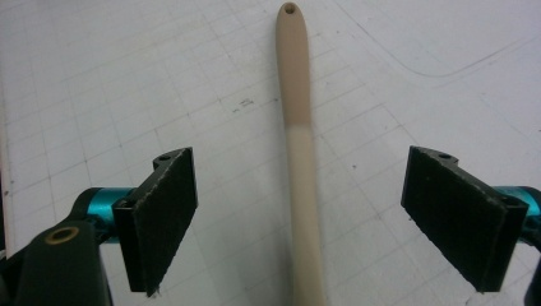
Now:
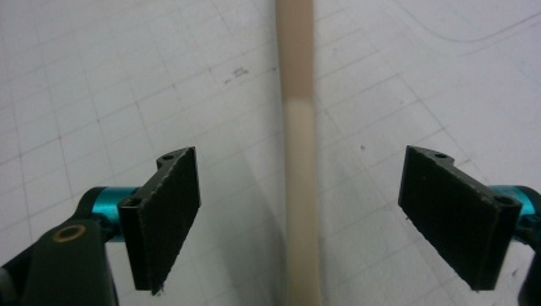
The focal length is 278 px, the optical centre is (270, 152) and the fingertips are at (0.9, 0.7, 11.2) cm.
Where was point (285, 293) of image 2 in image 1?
[291, 295]
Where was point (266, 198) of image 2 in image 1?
[273, 210]
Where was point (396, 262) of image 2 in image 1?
[386, 264]
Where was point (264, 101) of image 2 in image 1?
[268, 127]
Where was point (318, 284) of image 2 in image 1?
[320, 286]
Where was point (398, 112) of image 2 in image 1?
[383, 136]
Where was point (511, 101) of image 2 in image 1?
[476, 125]
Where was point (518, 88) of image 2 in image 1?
[481, 115]
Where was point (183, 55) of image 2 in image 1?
[195, 88]
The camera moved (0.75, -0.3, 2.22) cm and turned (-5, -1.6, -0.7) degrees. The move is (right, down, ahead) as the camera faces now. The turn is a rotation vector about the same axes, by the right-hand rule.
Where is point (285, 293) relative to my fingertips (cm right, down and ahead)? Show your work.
Same point in image 1: (291, 295)
Lens distortion: small
Without the rotation = (291, 295) rotated by (5, 1.6, 0.7) degrees = (296, 266)
Parallax in y = 266 − 293 = -27 px
Pixels from centre = 266 − 152 = 114 px
Depth = (focal length × move down − pixels from centre × move ahead) ÷ parallax = (278 × (-0.3) − 114 × 2.22) ÷ (-27) = (-83.4 − 253.08) ÷ (-27) = -336.48 ÷ (-27) = 12.5 cm
Right of the camera = (x − centre x) × depth ÷ focal length = (285 − 270) × 12.5 ÷ 278 = 0.7 cm
Down from the camera = (y − centre y) × depth ÷ focal length = (293 − 152) × 12.5 ÷ 278 = 6.3 cm
From the fingertips = (right, down, depth) − fingertips = (0.7, 6.3, 12.5) − (0.9, 0.7, 11.2) = (-0.2, 5.6, 1.3) cm
Between the fingers? no
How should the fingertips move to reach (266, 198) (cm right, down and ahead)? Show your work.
Same point in image 1: (273, 210)
Lens distortion: small
Without the rotation = (273, 210) rotated by (5, 1.6, 0.7) degrees = (280, 185)
Parallax in x = 280 − 266 = 14 px
Pixels from centre = 280 − 270 = 10 px
Depth = (focal length × move right − pixels from centre × move ahead) ÷ parallax = (278 × 0.75 − 10 × 2.22) ÷ 14 = (208.5 − 22.2) ÷ 14 = 186.3 ÷ 14 = 13.3 cm
Right of the camera = (x − centre x) × depth ÷ focal length = (266 − 270) × 13.3 ÷ 278 = -0.2 cm
Down from the camera = (y − centre y) × depth ÷ focal length = (198 − 152) × 13.3 ÷ 278 = 2.2 cm
From the fingertips = (right, down, depth) − fingertips = (-0.2, 2.2, 13.3) − (0.9, 0.7, 11.2) = (-1.1, 1.5, 2.1) cm
Between the fingers? no
